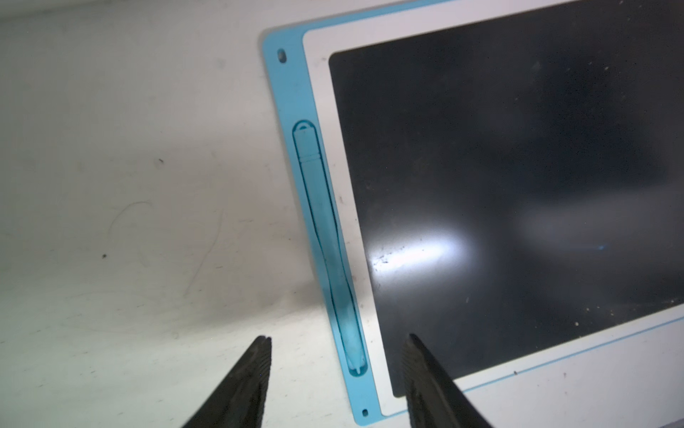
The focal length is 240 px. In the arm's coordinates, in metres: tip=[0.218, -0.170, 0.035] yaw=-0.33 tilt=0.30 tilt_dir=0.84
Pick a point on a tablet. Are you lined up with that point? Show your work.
Tablet: at (483, 125)
Where the gripper would land: (331, 305)
Offset right in the picture ≈ 0.072 m
Offset up in the picture ≈ 0.083 m
Picture right, in the arm's axes = (cos(yaw), sin(yaw)) = (cos(-0.33), sin(-0.33)) = (0.946, -0.324)
Picture up, in the arm's axes = (-sin(yaw), cos(yaw)) = (0.324, 0.946)
Move = offset right × picture right + offset up × picture up = 0.072 × (0.946, -0.324) + 0.083 × (0.324, 0.946) = (0.095, 0.055) m
Target = tip + move = (0.218, -0.170) + (0.095, 0.055) = (0.313, -0.115) m
Length of the move = √(0.095² + 0.055²) = 0.110 m
Lined up (within 0.02 m)? 0.110 ≥ 0.02, so no
